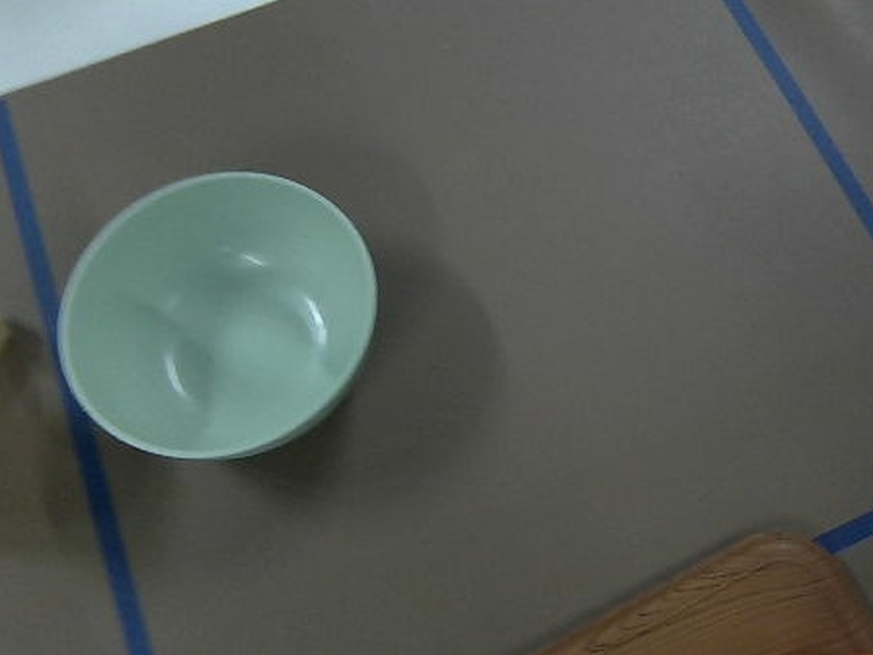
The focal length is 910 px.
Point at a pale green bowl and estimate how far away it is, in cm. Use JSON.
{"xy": [219, 312], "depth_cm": 44.3}
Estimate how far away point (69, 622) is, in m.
0.407
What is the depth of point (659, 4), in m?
0.523
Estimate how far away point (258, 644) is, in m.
0.404
